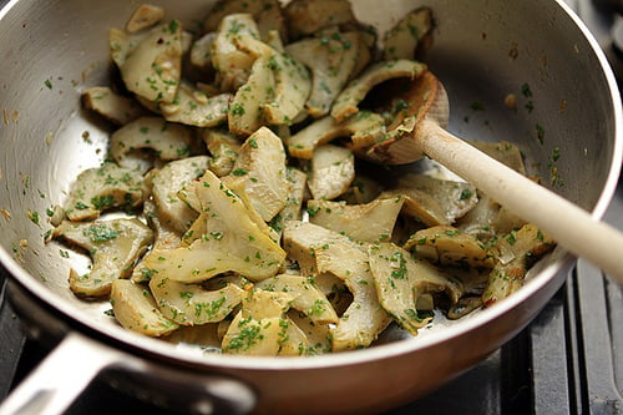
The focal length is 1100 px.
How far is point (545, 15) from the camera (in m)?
0.47
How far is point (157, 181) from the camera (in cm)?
47.6
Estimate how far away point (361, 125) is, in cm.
49.2
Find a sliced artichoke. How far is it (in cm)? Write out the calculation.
Location: (219, 242)
Edge pixels: (145, 259), (263, 232)
Size in pixels = sqrt((263 - 145)^2 + (259 - 232)^2) = 121 px
Physical size ≈ 4.8 cm
Depth = focal length * physical size / size in pixels = 1100 * 4.8 / 121 = 43.6 cm
